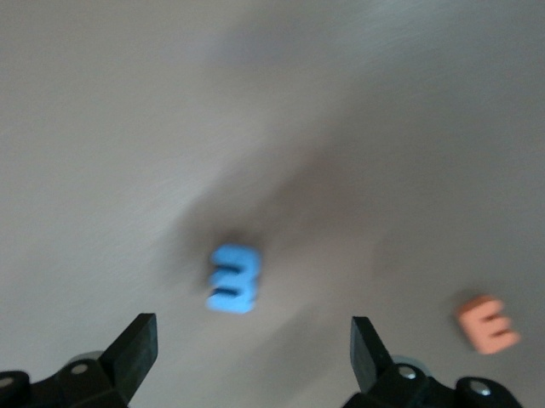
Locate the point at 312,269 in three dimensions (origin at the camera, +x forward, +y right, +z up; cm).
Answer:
(18.9, 2.1, -3.5)

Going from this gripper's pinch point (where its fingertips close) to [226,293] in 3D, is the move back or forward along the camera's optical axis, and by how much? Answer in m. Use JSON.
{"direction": "forward", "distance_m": 0.023}

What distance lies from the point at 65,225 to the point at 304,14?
171 mm

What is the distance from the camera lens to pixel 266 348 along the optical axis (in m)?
0.201

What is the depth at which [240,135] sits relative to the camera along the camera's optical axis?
17.3 centimetres

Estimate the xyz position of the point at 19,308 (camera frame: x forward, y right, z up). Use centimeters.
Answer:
(19.8, -15.5, -6.1)

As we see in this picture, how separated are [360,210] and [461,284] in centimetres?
7.5

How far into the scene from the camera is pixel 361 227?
183mm

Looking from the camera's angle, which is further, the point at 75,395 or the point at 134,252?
the point at 134,252

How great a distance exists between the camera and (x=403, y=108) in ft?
0.554

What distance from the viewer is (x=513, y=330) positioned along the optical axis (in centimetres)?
19.5

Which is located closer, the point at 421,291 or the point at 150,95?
the point at 150,95

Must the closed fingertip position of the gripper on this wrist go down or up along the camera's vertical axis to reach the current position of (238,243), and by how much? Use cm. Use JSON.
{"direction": "up", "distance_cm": 4.2}

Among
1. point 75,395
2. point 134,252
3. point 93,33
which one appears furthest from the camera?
point 134,252

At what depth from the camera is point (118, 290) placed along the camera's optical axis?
19.4cm

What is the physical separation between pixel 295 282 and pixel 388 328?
6.3 centimetres

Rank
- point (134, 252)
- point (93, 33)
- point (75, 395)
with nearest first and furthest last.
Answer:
point (75, 395)
point (93, 33)
point (134, 252)

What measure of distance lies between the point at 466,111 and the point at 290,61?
9.4 centimetres

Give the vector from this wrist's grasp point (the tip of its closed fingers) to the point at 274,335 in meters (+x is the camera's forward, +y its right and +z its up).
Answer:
(0.035, 0.010, -0.015)

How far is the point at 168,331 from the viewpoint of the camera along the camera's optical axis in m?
0.200

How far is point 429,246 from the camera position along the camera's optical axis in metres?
0.185

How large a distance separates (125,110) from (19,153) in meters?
0.065

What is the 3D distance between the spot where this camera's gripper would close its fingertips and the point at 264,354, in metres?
0.047

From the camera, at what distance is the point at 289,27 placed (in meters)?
0.162

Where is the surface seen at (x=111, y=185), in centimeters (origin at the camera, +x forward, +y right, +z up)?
(18.1, -9.0, 1.2)

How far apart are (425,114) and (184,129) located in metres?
0.125

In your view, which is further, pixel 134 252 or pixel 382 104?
pixel 134 252
